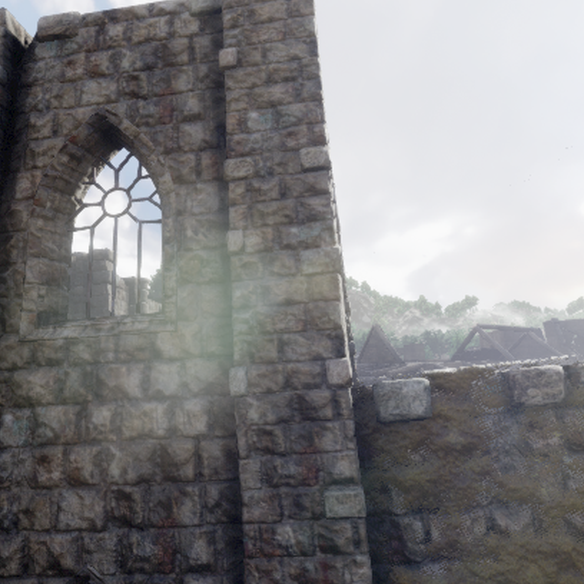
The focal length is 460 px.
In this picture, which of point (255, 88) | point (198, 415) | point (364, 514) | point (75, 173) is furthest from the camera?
point (75, 173)

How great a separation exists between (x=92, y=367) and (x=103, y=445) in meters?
0.97

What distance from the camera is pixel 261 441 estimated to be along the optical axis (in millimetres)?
5056

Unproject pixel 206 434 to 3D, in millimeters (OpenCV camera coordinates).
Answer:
(-1013, 1685, 5453)

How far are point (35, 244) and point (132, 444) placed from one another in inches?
122

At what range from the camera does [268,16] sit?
630cm

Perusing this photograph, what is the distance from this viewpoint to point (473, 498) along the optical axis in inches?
196

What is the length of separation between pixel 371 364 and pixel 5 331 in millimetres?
32204

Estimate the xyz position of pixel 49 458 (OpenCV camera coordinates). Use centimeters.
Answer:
(-295, 202, 558)

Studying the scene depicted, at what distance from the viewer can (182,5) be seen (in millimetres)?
6932

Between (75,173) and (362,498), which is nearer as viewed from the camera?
(362,498)

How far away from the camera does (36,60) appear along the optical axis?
704cm

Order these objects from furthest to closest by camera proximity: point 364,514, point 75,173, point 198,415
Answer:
point 75,173, point 198,415, point 364,514

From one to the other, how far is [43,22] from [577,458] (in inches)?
373

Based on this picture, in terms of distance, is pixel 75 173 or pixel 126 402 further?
pixel 75 173

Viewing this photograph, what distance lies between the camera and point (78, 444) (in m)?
5.58

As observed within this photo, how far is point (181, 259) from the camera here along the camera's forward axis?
236 inches

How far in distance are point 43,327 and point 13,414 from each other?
114 cm

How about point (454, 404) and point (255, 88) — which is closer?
point (454, 404)

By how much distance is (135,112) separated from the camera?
6.58 meters

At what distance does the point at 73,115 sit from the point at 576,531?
8233 mm

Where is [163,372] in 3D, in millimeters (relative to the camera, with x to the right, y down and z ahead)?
(-1588, 996, 5676)

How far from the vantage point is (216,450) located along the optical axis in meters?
5.40
